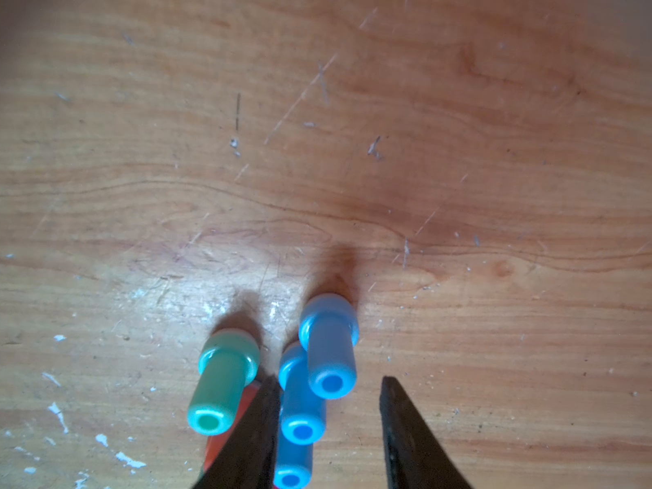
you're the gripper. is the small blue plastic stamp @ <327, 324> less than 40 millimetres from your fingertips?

yep

